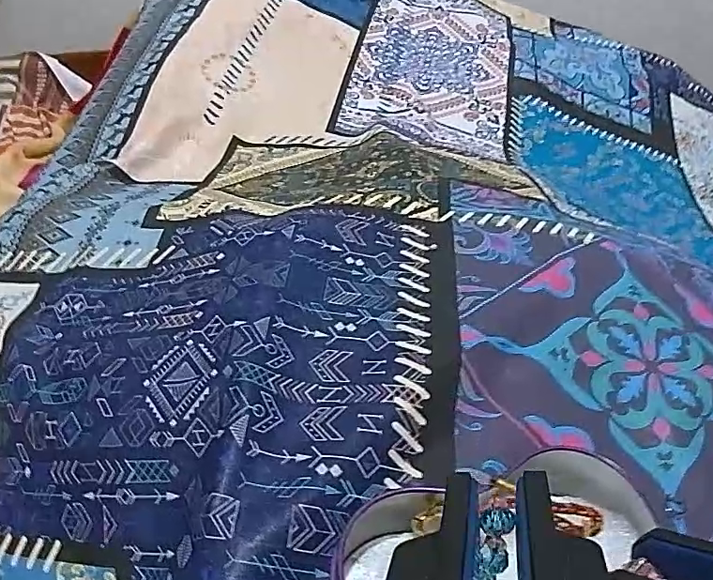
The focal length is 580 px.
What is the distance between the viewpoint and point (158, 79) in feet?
1.50

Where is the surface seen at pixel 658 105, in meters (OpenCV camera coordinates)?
(0.375, -0.251, 0.648)

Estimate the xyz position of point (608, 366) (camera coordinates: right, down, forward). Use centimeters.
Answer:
(11.1, 3.3, 23.7)

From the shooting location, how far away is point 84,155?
0.43m

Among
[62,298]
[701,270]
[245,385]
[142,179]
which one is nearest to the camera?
[245,385]

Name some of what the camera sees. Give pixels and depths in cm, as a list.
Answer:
- tin [387, 526]: 15.4 cm
- teal beads [495, 549]: 15.1 cm

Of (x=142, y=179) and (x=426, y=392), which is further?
(x=142, y=179)

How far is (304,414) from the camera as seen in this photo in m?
0.20

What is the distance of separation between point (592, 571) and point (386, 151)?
362mm

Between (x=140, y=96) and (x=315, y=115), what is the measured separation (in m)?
0.16

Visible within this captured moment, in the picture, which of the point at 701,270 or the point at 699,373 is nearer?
the point at 699,373

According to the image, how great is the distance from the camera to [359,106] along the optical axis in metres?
0.54

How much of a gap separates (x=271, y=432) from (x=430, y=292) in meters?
0.10

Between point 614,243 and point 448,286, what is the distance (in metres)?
0.12

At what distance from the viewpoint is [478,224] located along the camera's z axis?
0.30 metres

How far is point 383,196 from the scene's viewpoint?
308mm

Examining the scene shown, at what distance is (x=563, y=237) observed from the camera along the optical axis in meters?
0.30

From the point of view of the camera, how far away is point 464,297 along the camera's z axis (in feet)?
0.83
